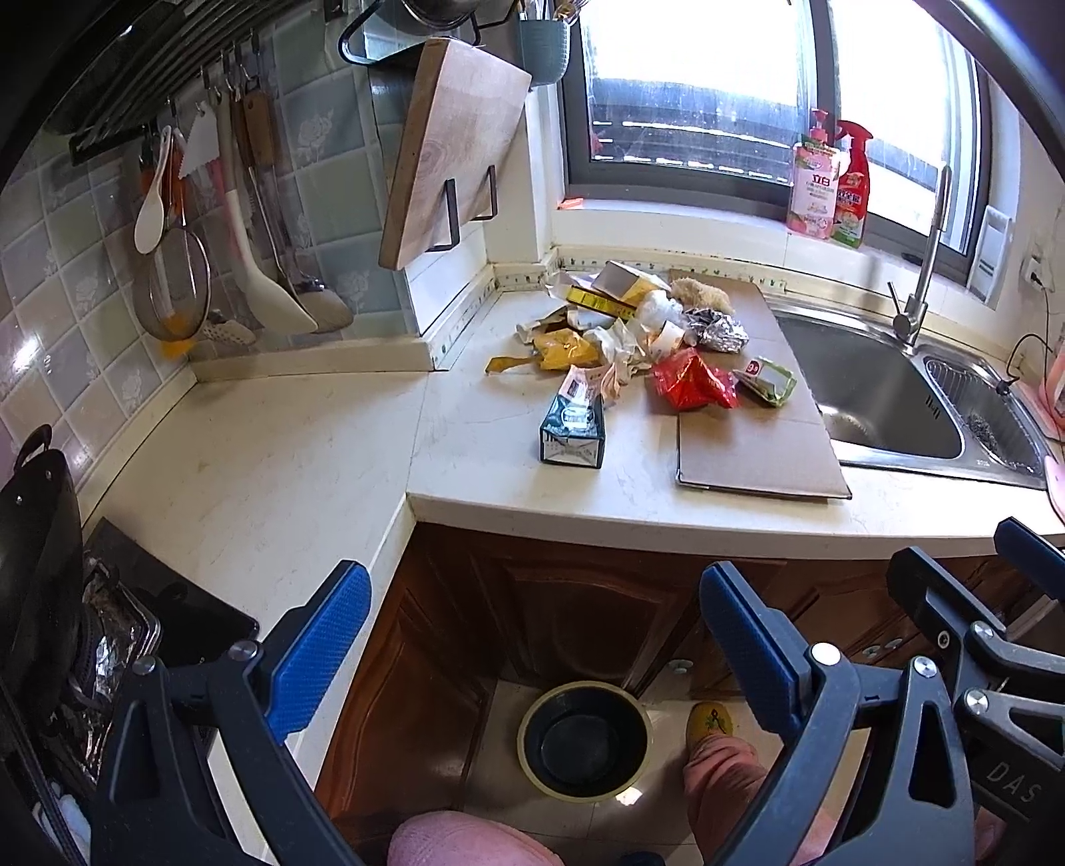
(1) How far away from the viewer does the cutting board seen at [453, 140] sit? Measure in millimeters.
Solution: 302 millimeters
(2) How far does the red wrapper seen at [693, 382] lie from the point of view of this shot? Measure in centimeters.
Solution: 36.4 centimeters
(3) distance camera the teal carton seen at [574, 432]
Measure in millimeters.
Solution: 322 millimeters
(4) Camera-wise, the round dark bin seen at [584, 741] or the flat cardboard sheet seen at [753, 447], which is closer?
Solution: the flat cardboard sheet
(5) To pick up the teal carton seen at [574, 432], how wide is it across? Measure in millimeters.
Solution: 48 millimeters
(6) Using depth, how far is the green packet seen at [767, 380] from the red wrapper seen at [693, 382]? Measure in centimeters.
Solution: 10.4 centimeters
